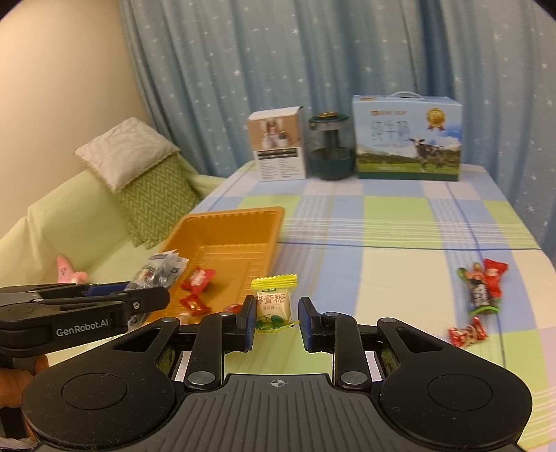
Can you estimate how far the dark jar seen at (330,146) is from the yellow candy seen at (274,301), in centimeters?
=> 54.8 cm
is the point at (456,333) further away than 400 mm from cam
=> No
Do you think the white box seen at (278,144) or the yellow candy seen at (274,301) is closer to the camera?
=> The yellow candy
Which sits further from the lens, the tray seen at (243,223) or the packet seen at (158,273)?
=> The tray
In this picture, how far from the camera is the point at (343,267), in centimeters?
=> 41.1 cm
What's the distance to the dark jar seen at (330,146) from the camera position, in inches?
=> 23.8 in
